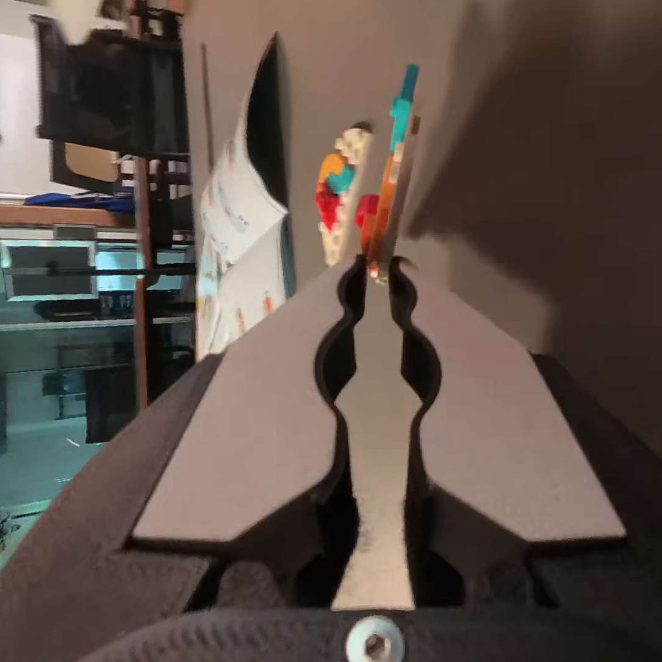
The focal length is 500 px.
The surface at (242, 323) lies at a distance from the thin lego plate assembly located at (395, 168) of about 281 millimetres.
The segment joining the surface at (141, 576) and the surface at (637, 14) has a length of 124 millimetres.
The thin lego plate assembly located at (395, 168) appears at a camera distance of 132 millimetres.
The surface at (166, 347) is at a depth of 3160 millimetres.
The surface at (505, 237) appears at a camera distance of 125 millimetres.
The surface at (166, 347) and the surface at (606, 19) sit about 3237 millimetres from each other.
